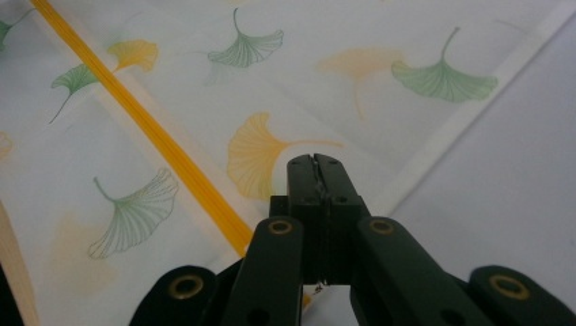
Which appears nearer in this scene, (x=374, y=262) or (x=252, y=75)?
(x=374, y=262)

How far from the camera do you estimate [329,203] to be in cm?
8.0

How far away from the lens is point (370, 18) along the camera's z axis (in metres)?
0.204

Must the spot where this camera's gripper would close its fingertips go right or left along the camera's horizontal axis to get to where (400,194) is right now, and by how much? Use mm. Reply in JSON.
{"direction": "right", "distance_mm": 45}

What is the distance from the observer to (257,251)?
0.062m

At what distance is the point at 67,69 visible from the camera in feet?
0.744

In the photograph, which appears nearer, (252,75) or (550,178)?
(550,178)

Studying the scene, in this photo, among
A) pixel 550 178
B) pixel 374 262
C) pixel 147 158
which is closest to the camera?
pixel 374 262

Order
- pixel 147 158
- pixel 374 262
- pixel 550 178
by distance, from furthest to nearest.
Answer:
pixel 147 158 > pixel 550 178 > pixel 374 262

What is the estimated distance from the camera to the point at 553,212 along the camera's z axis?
0.129 m

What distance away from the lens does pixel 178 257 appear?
0.463 feet

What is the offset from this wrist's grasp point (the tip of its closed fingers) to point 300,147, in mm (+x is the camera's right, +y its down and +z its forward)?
(-1, -17, 48)

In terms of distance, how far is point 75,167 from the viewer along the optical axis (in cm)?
17.7

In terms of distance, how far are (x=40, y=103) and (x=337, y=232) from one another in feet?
0.800

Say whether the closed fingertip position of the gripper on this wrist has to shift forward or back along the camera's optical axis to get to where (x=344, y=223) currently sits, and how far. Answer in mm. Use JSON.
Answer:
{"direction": "back", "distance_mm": 35}

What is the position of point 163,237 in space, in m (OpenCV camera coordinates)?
(-0.062, 0.037, 0.147)

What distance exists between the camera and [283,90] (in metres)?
0.181

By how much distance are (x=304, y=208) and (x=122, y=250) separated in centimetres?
11.4

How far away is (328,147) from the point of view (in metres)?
0.158

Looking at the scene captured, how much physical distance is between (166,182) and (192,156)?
20 millimetres

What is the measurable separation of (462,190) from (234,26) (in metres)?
0.183

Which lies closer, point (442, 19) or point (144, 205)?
point (144, 205)

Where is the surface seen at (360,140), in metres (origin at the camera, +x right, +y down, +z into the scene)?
(0.039, -0.012, 0.157)

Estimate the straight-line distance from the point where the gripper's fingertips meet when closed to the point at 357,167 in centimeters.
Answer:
4.7

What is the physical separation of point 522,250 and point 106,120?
9.35 inches

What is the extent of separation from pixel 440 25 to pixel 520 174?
0.110m

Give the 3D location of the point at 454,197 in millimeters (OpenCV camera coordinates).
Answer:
(78, 16, 137)
